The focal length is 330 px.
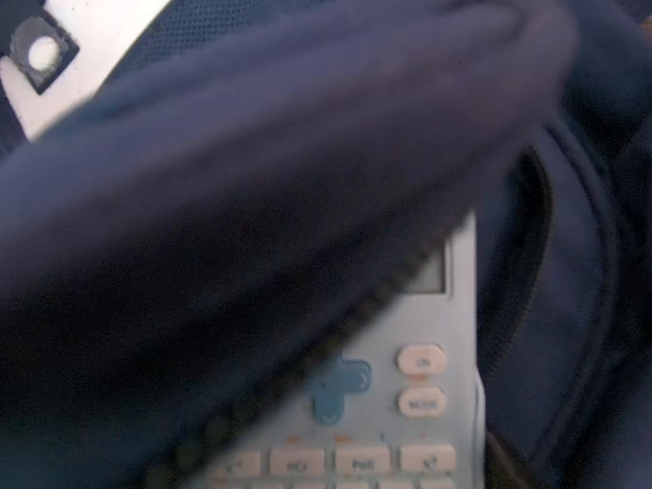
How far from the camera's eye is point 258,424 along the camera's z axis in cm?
7.8

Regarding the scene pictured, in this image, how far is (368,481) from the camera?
0.078 meters

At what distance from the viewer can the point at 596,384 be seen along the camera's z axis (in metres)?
0.103

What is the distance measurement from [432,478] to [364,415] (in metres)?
0.020

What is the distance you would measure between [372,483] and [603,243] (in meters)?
0.100

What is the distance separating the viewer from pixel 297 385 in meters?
0.079

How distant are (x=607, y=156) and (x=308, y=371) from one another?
4.66 inches

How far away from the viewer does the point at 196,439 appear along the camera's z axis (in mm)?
76

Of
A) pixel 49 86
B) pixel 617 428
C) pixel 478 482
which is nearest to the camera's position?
pixel 478 482

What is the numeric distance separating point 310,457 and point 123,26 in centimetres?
16.0

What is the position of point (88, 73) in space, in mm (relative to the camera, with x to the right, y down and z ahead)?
(-97, -65, 131)

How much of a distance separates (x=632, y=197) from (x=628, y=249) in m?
0.015

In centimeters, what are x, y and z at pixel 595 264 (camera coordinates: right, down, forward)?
(8.8, 0.6, 10.8)

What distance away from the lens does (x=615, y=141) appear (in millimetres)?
108

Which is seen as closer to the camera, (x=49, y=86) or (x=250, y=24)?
(x=250, y=24)

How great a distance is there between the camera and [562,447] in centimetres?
10.4

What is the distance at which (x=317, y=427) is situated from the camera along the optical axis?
79mm

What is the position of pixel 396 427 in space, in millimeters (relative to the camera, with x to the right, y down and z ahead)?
(16, 40, 79)

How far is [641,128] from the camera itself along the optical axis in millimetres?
99

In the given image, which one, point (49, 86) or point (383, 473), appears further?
point (49, 86)

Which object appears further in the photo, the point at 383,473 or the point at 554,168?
the point at 554,168

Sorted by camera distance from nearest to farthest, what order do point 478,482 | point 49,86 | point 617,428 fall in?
point 478,482
point 617,428
point 49,86

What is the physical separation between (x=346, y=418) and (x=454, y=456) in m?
0.026
